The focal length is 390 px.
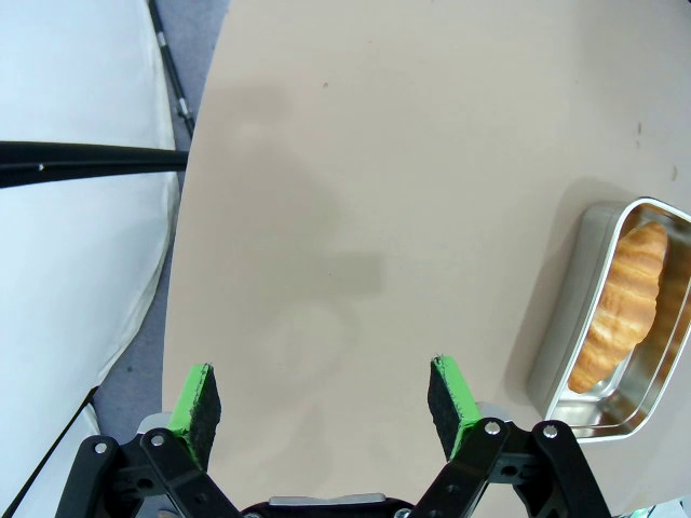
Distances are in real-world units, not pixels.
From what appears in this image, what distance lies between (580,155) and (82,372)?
127.3 cm

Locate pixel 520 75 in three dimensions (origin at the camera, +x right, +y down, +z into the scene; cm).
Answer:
(12.1, -13.0, 22.8)

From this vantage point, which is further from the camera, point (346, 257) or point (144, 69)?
point (144, 69)

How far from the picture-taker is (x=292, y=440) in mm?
294

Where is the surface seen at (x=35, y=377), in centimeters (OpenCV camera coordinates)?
(-76.3, 27.7, 71.8)

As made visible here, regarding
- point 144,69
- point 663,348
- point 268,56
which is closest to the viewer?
point 268,56

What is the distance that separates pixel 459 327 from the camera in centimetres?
27.3

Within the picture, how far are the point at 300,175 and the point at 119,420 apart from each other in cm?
149.3

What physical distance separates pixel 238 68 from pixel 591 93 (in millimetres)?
251

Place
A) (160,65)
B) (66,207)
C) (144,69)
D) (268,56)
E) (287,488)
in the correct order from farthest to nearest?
(160,65), (144,69), (66,207), (287,488), (268,56)

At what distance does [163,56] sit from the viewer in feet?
3.38

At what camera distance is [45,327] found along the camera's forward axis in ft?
2.34

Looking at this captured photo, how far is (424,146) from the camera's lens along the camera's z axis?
24.0cm

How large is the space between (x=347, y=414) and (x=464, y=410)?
201mm

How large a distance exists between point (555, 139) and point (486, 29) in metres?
0.09

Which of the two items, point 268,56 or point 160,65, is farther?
point 160,65

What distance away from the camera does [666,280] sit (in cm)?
25.5

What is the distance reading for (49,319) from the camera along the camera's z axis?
715 millimetres

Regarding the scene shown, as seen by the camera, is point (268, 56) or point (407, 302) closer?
point (268, 56)

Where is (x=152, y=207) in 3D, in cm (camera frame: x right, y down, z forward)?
(-54.9, -16.2, 101.9)

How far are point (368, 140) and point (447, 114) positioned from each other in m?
0.06

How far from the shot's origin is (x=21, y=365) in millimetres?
651

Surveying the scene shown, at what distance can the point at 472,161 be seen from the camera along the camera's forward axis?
24.3 cm
